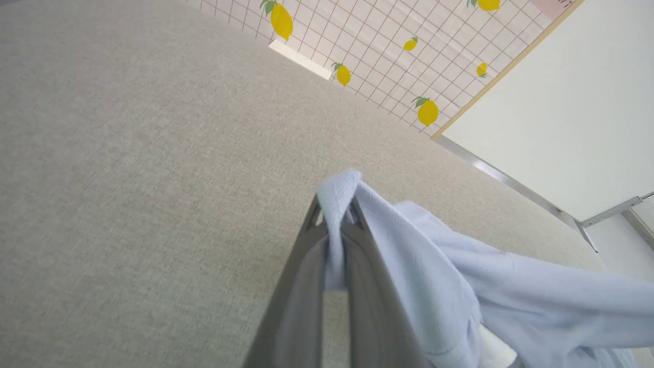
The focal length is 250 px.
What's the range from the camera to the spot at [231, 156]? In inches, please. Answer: 8.7
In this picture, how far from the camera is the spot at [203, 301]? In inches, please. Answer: 6.1
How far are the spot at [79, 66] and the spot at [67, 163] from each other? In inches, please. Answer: 4.3
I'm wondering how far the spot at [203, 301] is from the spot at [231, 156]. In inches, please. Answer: 4.6
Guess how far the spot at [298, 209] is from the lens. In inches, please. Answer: 8.6
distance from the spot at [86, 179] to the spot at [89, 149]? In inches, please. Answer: 1.0
